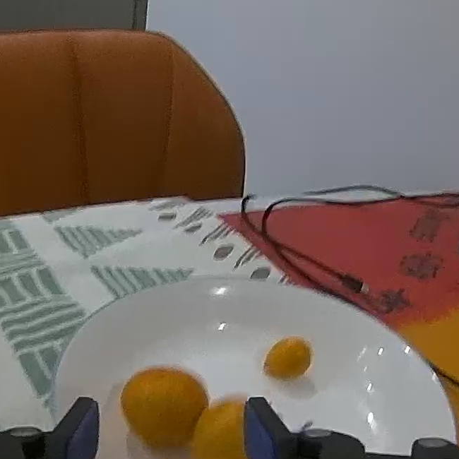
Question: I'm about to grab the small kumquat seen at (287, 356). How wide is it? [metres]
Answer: roughly 0.027 metres

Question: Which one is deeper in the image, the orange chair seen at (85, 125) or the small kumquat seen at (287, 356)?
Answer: the orange chair

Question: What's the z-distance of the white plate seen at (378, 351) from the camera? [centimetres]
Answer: roughly 29.5 centimetres

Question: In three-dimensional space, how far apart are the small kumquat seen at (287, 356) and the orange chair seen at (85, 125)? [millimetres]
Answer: roughly 562 millimetres

